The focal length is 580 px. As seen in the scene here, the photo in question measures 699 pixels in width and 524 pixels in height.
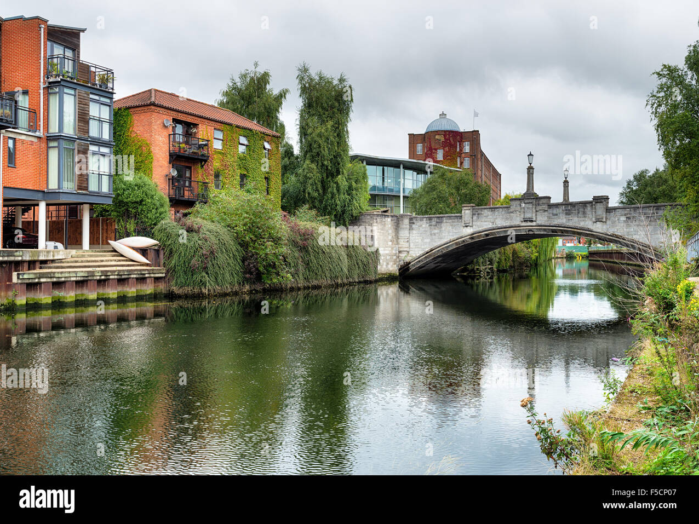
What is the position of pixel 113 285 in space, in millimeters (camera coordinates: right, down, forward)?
(-8965, 894, 22053)

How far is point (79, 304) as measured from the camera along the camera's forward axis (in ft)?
67.6

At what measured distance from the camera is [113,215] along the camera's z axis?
1096 inches

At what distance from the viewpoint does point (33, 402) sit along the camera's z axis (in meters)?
8.22

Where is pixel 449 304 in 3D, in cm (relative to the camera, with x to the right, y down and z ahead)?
(425, 179, 2473)

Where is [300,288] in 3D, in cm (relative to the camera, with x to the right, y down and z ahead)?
(-250, 134, 2957)

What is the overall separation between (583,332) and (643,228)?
54.8 ft

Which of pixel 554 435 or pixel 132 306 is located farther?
pixel 132 306

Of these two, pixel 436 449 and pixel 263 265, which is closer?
pixel 436 449

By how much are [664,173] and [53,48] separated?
47600 millimetres

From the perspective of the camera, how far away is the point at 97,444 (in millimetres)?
6492

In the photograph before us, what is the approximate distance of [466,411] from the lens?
808 cm

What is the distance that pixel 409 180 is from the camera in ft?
211

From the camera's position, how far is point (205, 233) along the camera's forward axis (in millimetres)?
24530

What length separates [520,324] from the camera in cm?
1784

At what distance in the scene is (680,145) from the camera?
2632 cm

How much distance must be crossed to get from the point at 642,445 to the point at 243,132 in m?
35.3

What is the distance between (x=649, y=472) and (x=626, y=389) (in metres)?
3.25

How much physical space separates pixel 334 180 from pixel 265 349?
2639 centimetres

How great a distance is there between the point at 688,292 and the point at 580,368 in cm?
309
